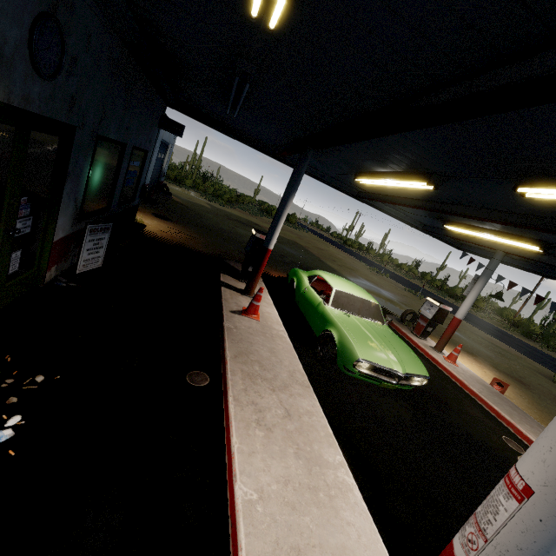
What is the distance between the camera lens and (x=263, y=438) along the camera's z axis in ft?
10.7

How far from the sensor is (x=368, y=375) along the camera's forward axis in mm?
5129

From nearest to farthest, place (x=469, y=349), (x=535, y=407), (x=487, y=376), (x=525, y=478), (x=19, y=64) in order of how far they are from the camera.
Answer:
(x=525, y=478) < (x=19, y=64) < (x=535, y=407) < (x=487, y=376) < (x=469, y=349)

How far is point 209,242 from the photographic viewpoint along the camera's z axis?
1177 cm

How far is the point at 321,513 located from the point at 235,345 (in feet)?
8.84

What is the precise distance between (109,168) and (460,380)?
10.7 m

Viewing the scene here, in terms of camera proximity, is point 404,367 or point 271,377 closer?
point 271,377

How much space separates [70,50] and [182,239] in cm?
750

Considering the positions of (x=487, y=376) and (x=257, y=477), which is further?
(x=487, y=376)

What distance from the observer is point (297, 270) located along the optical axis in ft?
28.5

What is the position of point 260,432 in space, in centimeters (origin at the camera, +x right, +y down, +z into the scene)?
(-21, 184, 333)

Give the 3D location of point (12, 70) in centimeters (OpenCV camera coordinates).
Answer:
(-242, -189, 254)

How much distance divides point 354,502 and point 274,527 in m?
1.03

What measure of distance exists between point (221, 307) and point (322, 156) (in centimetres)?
501

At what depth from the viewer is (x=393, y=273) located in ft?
126

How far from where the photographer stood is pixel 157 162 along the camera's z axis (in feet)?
53.0

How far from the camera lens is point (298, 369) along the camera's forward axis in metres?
4.97

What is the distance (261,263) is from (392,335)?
141 inches

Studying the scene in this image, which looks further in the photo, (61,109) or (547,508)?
(61,109)

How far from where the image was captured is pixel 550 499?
1.10 meters

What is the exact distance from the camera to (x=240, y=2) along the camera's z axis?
8.86 feet

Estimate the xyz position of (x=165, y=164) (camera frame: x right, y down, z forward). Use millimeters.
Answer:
(-7227, -7283, 17859)

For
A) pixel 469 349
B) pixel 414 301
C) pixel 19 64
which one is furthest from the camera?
pixel 414 301
